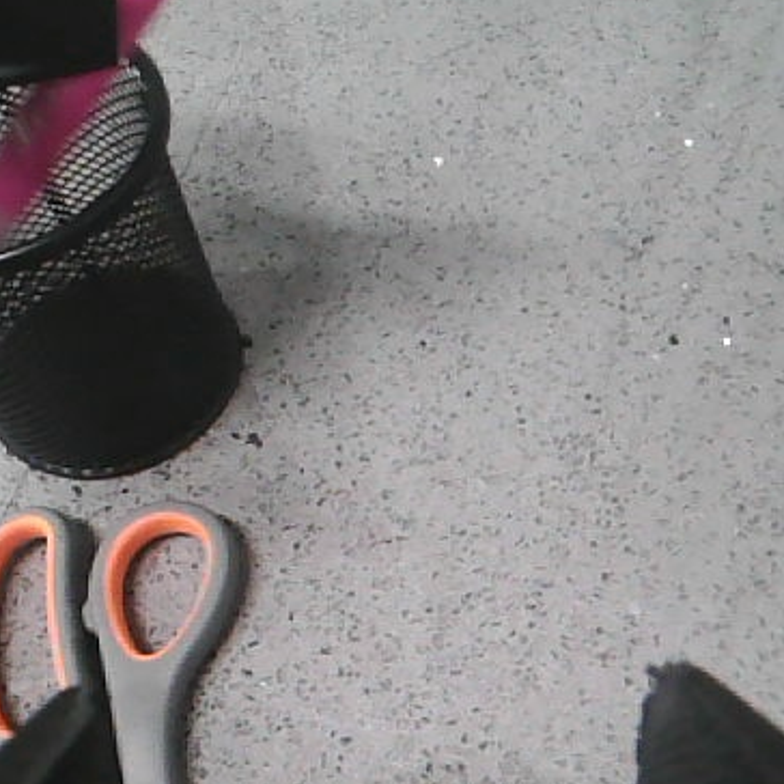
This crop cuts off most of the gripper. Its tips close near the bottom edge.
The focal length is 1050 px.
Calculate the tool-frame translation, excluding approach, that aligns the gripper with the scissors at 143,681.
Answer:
It's 60 mm left and 75 mm down in the gripper's frame.
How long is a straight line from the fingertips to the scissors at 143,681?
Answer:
My estimate: 165 mm.
